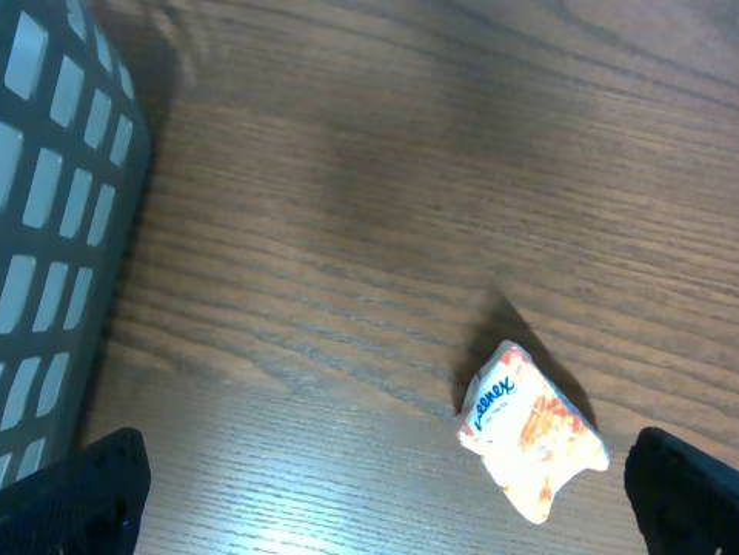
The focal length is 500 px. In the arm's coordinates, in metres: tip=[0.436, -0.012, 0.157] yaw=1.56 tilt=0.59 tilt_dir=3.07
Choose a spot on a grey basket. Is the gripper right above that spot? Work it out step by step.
Grey basket: at (20, 133)
Going straight down, the gripper lands at: (372, 386)
Offset right in the image: about -0.108 m
Offset up in the image: about 0.083 m
Image right, in the arm's axes = (cos(yaw), sin(yaw)) = (cos(1.56), sin(1.56)) = (0.011, 1.000)
Image up, in the arm's axes = (-sin(yaw), cos(yaw)) = (-1.000, 0.011)
Move = offset right * image right + offset up * image up = -0.108 * (0.011, 1.000) + 0.083 * (-1.000, 0.011) = (-0.084, -0.107) m
New position = tip + move = (0.436, -0.012) + (-0.084, -0.107) = (0.352, -0.119) m
Length of the move = sqrt((-0.084)^2 + (-0.107)^2) = 0.136 m
Lined up (within 0.02 m)? 0.136 >= 0.02, so no
